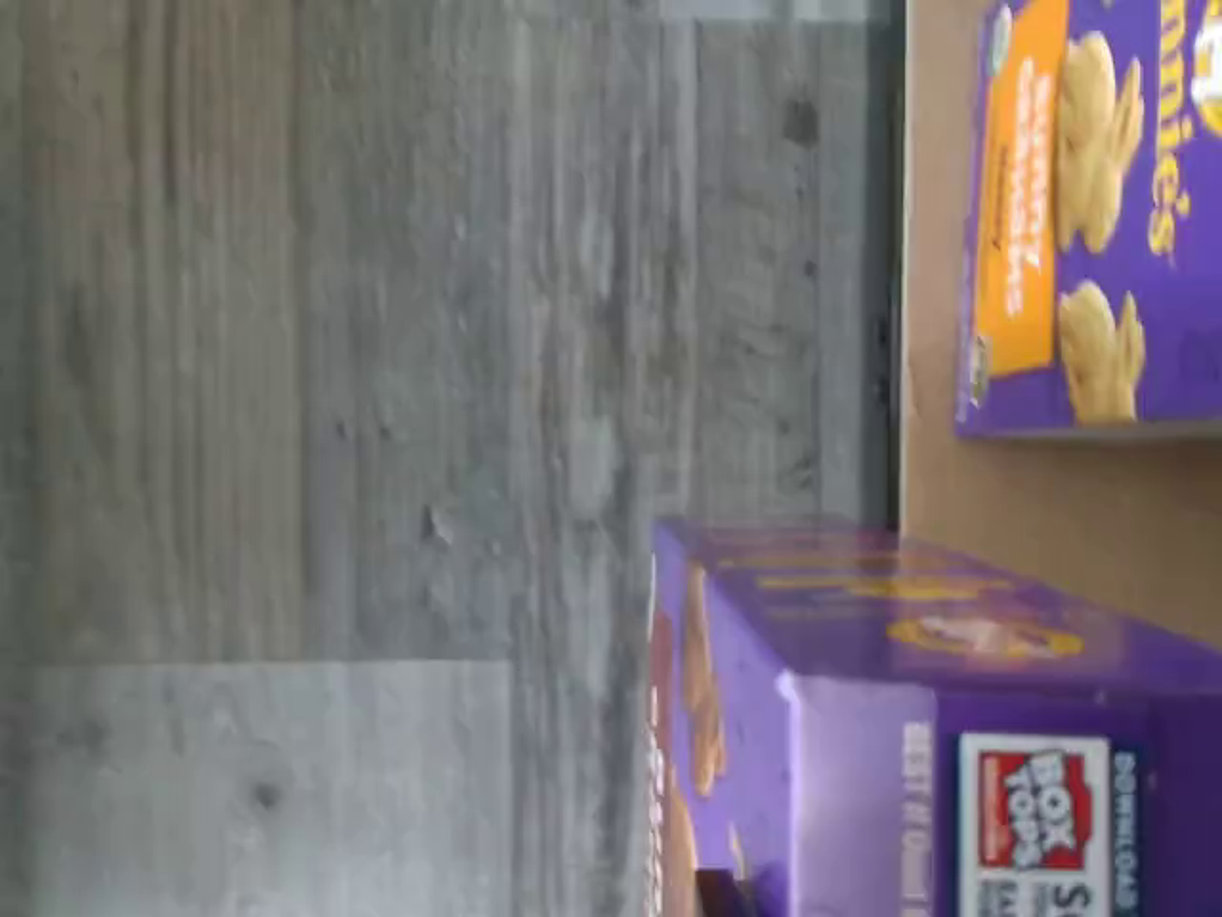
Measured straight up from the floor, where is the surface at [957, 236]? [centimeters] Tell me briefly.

The surface at [957, 236] is 7.0cm above the floor.

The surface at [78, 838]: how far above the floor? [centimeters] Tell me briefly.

The surface at [78, 838] is 0.0cm above the floor.

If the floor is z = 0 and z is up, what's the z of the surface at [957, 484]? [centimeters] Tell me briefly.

Relative to the floor, the height of the surface at [957, 484] is 6.8cm.

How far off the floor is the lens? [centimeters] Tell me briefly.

The camera is 45.2cm above the floor.

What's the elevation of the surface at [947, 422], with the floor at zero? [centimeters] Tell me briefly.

Measured up from the floor, the surface at [947, 422] is at 6.8cm.

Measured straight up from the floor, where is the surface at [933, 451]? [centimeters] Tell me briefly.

The surface at [933, 451] is 6.8cm above the floor.

